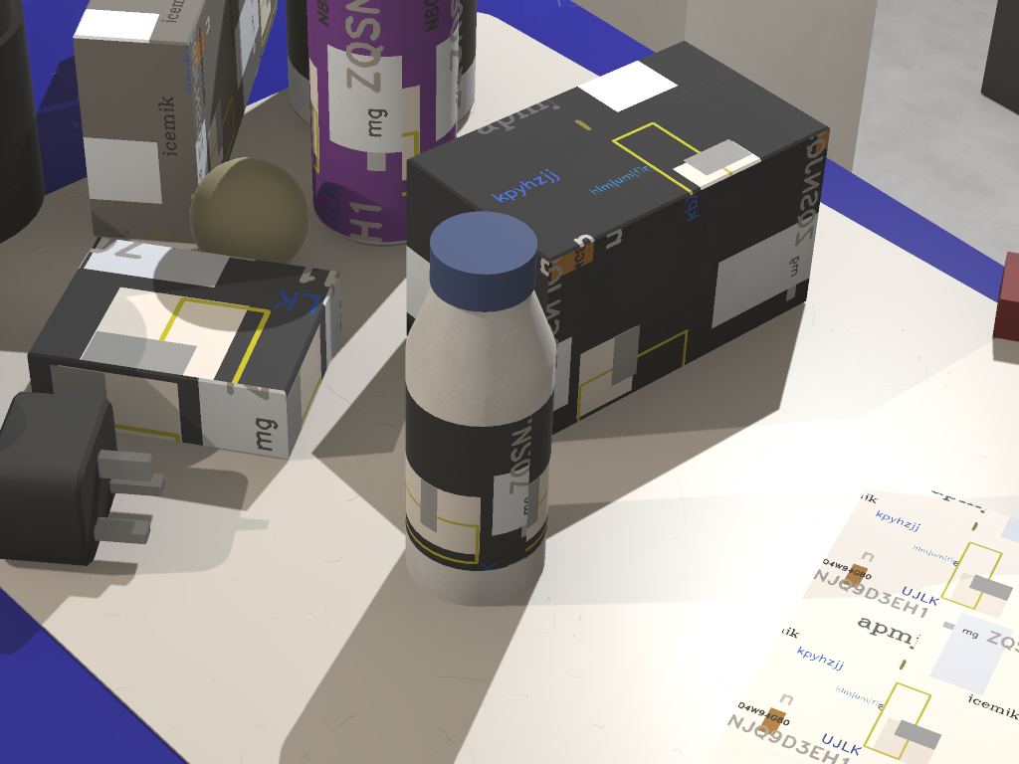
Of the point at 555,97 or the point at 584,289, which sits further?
the point at 555,97

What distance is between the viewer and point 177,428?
74.4cm

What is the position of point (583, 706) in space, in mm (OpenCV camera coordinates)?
(22, 94, 663)

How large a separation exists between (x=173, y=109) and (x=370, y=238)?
8.6 cm

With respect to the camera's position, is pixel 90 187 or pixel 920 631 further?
pixel 90 187

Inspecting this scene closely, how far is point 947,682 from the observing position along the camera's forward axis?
674 mm

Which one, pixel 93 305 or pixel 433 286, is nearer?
pixel 433 286

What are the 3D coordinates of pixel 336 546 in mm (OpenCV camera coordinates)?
(-54, 51, 712)

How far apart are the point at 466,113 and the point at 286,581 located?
0.26 m

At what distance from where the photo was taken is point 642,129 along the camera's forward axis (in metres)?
0.77

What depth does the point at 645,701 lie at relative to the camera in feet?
2.18

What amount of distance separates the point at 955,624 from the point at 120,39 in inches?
13.45

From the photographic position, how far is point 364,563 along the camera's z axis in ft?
2.32

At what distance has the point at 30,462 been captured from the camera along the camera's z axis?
68.2cm

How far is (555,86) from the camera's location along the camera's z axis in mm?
926

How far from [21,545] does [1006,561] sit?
12.01 inches

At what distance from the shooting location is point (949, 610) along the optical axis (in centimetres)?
69.8
